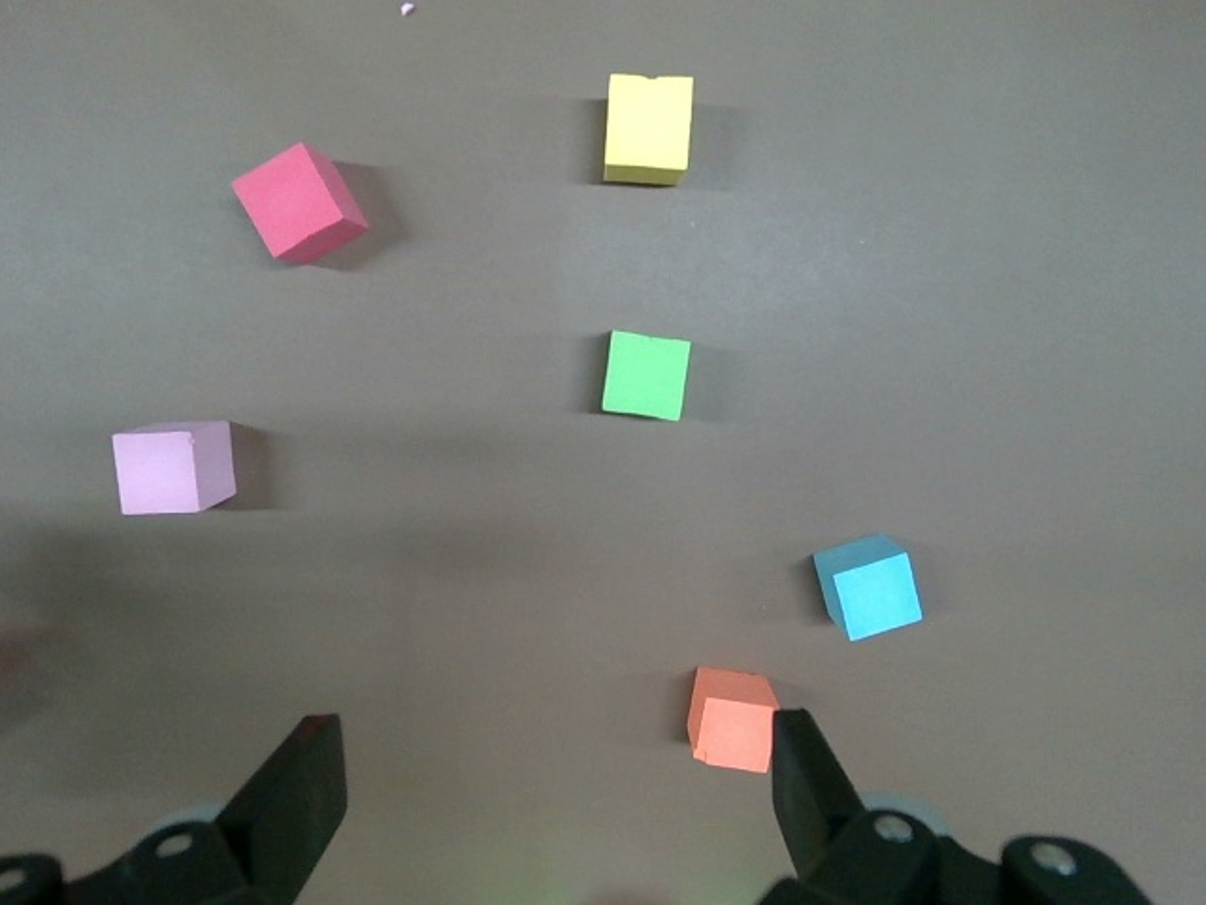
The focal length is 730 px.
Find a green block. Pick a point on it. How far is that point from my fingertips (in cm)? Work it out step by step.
Where the fingertips would meet: at (559, 721), depth ≈ 16.4 cm
Green block: at (647, 366), depth ≈ 54.5 cm
Forward = object depth - fingertip depth = 54.5 - 16.4 = 38.1 cm
Right of the fingertips ≈ 4.0 cm
Down from the fingertips ≈ -12.6 cm
Total distance = √(forward² + right² + down²) = √(38.1² + 4.0² + (-12.6)²) = 40.3 cm
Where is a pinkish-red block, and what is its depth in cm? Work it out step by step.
Location: (735, 706)
Opposite edges: (725, 765), (738, 674)
Apparent size = √((738 - 725)² + (765 - 674)²) = 92 px
Physical size ≈ 7.5 cm
Distance = focal length · physical size / apparent size = 730 · 7.5 / 92 = 59.5 cm
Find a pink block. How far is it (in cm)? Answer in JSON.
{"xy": [294, 197], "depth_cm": 51.6}
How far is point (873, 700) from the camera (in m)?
0.650
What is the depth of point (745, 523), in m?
0.621
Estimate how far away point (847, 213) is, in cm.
57.7
